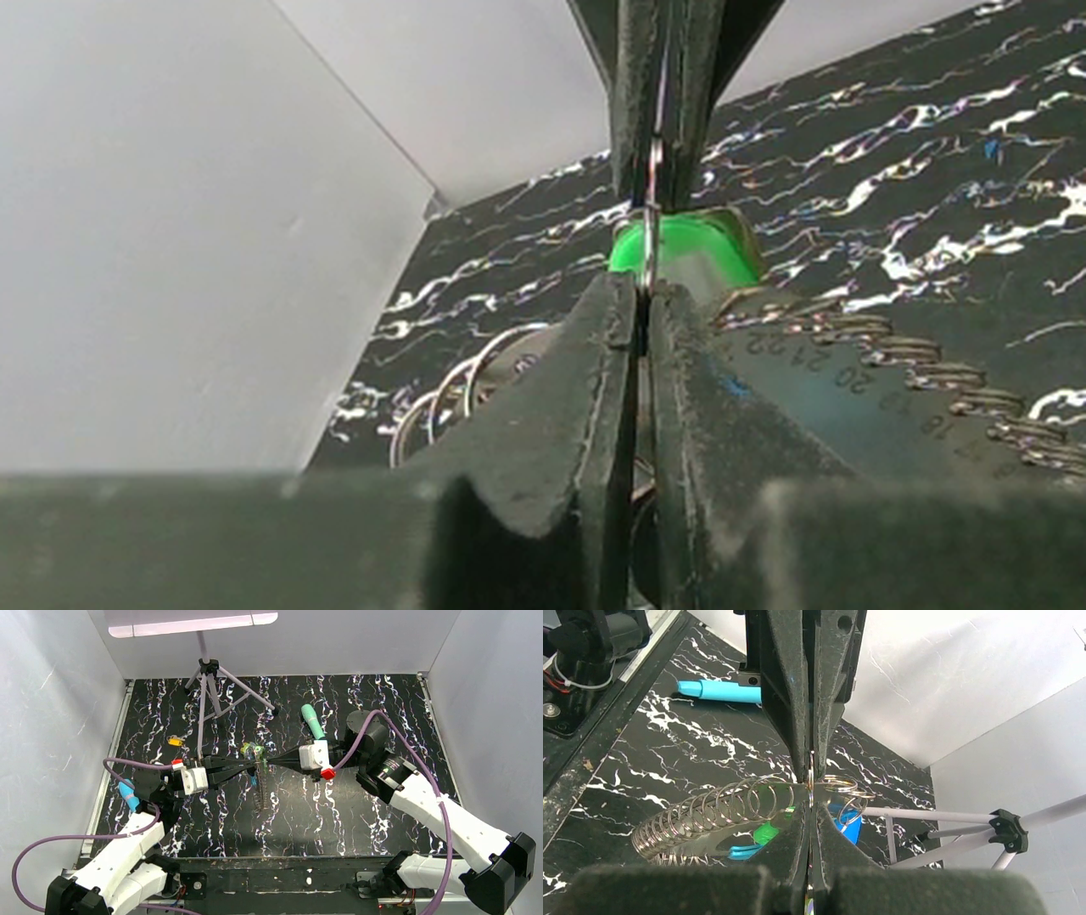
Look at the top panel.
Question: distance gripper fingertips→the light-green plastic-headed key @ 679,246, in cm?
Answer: 1.4 centimetres.

